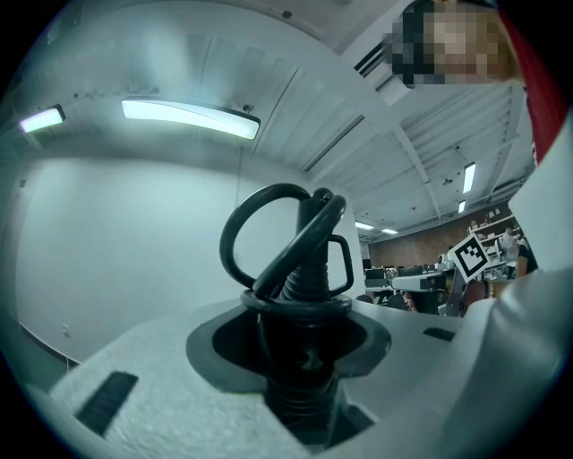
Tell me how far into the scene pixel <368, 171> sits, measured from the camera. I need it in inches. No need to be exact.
Approximately 82 in
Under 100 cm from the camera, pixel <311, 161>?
No
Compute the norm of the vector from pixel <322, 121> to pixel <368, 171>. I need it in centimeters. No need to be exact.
Approximately 135 cm
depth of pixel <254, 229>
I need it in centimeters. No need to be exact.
Approximately 137 cm
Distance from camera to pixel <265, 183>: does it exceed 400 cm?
No
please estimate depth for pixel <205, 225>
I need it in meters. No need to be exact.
Approximately 1.14 m
